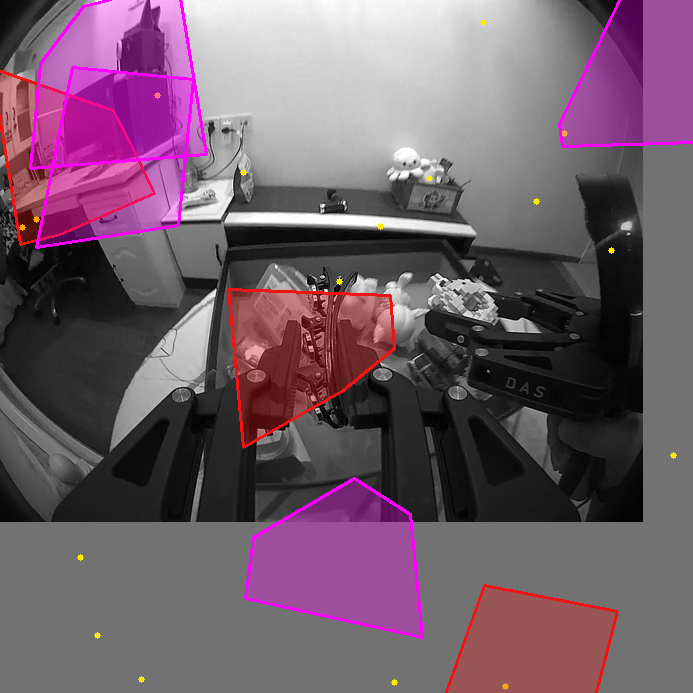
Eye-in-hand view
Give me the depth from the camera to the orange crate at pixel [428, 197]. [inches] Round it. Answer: 42 inches
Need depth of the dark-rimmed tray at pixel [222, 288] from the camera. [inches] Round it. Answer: 9 inches
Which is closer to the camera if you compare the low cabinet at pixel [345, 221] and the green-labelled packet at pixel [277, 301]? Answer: The green-labelled packet
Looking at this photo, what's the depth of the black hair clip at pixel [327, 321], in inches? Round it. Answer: 5 inches
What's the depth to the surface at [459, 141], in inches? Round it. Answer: 42 inches
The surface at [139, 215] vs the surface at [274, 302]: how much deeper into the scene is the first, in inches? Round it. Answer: 21 inches
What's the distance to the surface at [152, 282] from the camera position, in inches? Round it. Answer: 38 inches
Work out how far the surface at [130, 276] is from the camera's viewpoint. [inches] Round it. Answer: 37 inches
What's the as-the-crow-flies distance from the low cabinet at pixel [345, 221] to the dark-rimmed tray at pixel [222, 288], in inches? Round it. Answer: 33 inches
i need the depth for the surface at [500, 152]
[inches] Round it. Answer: 43 inches
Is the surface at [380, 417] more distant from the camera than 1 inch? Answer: Yes
